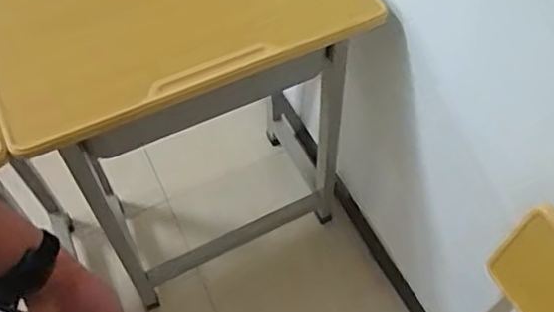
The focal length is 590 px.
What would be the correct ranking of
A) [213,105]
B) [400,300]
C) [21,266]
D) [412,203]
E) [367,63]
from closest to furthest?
[21,266] → [213,105] → [367,63] → [412,203] → [400,300]

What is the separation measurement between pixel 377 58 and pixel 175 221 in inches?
32.84

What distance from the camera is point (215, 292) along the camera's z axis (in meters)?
1.616

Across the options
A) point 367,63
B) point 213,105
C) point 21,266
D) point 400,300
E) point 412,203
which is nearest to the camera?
point 21,266

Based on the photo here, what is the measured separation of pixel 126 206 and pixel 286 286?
50.0 cm

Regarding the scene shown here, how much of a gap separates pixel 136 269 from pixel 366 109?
0.600 meters

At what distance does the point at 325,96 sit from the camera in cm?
125.1

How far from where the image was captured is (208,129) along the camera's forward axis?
169.1 centimetres

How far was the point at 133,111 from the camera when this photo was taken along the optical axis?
88.6cm

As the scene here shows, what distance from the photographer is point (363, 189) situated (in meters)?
1.474

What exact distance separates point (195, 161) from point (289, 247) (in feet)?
1.231

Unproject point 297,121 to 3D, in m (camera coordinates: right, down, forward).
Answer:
(0.062, -0.103, 1.726)

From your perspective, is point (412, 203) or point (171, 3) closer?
point (171, 3)

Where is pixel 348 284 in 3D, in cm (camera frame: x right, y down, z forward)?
(19.9, 35.5, 162.9)

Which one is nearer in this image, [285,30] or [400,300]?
[285,30]

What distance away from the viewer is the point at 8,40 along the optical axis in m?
1.080

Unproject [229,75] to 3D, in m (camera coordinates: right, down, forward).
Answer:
(-0.072, -0.126, 0.916)

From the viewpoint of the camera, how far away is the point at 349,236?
1.584 meters

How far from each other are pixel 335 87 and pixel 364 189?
0.351 m

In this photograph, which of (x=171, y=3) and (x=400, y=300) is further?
(x=400, y=300)

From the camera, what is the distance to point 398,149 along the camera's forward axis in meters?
1.373

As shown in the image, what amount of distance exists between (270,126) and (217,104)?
684mm

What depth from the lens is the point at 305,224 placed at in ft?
5.131
